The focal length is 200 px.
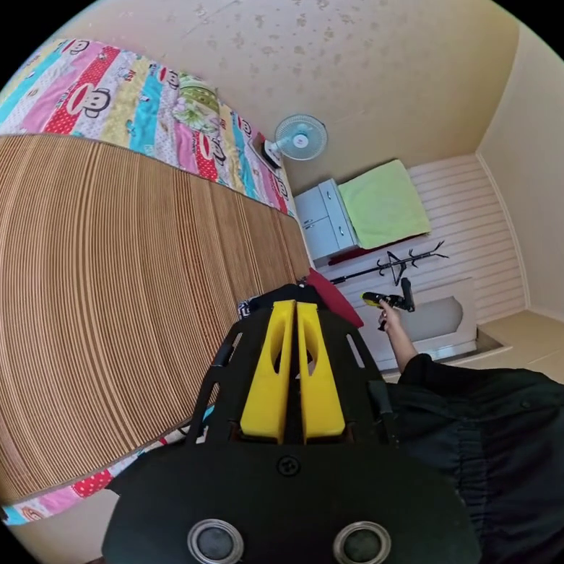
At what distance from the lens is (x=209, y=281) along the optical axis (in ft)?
2.293

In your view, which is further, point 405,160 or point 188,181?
point 405,160

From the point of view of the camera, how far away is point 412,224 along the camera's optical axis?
2.187m

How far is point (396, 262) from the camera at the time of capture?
2.442m

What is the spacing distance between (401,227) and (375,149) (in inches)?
40.71

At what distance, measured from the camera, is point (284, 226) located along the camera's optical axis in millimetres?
1378

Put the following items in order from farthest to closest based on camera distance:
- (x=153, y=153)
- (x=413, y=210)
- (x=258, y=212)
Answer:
1. (x=413, y=210)
2. (x=258, y=212)
3. (x=153, y=153)

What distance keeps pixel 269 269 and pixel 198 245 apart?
0.424 metres

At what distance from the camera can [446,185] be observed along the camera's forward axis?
215.4 cm

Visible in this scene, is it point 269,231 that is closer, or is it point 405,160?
point 269,231

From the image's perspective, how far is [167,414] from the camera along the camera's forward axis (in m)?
0.405

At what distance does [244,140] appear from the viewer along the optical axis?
1.295 m

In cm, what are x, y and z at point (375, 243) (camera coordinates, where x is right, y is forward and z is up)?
(118.8, 242.1, 52.2)

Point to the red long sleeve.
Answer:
(334, 296)

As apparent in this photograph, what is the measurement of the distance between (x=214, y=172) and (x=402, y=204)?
2.319 meters

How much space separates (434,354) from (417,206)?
2008 millimetres

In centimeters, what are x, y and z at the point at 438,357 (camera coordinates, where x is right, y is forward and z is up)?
(218.6, 217.7, -99.8)

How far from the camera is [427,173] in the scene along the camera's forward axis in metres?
2.289
